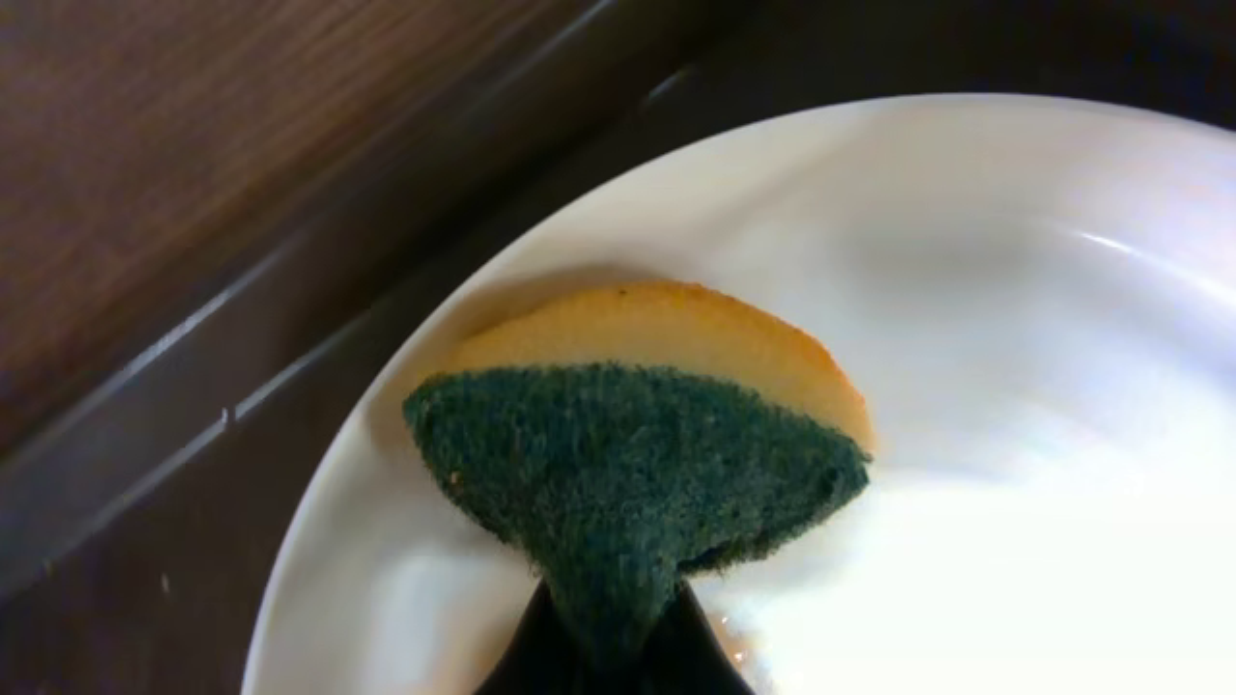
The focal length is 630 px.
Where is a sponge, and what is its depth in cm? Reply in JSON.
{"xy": [638, 464], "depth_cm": 7.1}
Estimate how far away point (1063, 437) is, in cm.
9.7
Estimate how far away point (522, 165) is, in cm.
10.1
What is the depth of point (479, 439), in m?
0.074
